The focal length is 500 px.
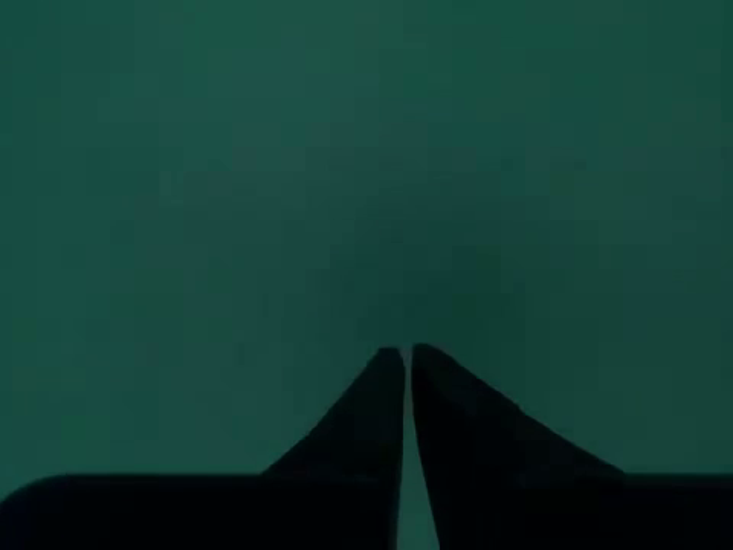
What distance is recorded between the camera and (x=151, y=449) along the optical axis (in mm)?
132

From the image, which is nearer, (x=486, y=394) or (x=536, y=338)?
(x=486, y=394)

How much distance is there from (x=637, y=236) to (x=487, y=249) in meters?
0.033

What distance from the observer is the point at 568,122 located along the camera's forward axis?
0.107 m

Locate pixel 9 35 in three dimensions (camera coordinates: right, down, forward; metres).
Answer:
(-0.085, -0.057, 0.114)

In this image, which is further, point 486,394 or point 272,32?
point 272,32

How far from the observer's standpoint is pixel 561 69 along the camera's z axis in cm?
10.5

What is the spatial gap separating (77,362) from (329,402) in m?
0.069

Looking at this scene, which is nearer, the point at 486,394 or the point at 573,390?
the point at 486,394

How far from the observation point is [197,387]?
127 millimetres

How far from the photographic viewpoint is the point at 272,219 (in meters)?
0.117

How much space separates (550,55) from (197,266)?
93mm

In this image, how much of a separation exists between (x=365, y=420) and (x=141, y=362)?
0.276 ft

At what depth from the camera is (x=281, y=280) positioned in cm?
11.9

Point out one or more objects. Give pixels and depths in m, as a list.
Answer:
- green sheet [324, 184]: 0.114 m

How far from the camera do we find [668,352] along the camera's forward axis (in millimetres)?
114

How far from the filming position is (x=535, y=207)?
0.111 meters

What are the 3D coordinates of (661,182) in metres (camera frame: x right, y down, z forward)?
(0.064, -0.020, 0.107)
